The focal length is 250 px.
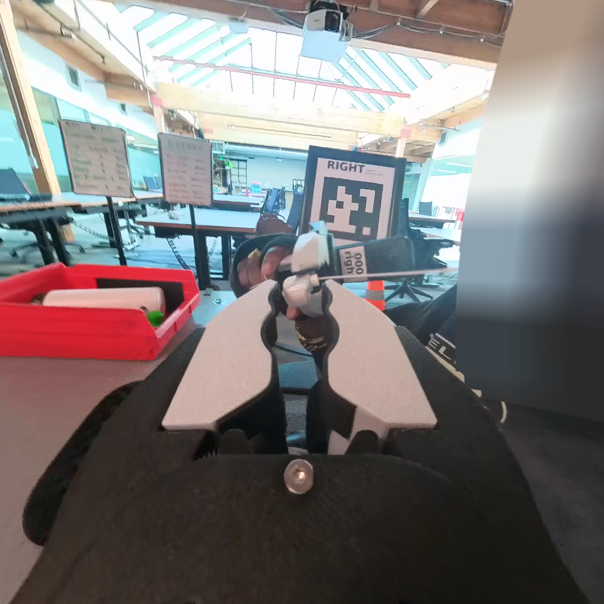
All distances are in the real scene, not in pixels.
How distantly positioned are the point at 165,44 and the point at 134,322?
6.723m

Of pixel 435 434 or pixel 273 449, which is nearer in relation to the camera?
pixel 435 434

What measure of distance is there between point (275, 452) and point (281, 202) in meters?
4.589

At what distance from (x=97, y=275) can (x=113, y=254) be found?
12.330ft

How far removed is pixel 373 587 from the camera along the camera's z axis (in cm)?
3.7

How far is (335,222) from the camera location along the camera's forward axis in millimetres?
640

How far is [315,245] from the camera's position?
0.182 meters

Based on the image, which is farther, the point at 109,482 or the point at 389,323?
the point at 389,323

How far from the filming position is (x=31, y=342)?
1.311 ft

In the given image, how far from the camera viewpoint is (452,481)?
5.2 centimetres

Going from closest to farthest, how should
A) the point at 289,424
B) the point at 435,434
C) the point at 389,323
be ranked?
the point at 435,434
the point at 389,323
the point at 289,424

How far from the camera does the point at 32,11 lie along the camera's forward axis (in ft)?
12.382

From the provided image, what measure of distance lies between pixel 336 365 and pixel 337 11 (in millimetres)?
3953

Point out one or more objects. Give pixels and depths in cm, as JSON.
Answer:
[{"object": "bench", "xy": [49, 408], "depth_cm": 32.8}, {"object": "red bin", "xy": [81, 333], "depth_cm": 39.5}]

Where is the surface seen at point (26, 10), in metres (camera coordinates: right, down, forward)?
(-4.105, -4.339, 3.777)

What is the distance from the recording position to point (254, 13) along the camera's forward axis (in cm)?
309.1

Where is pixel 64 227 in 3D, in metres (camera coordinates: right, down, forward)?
(-3.624, -1.138, 3.859)

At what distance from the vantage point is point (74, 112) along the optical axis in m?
4.873
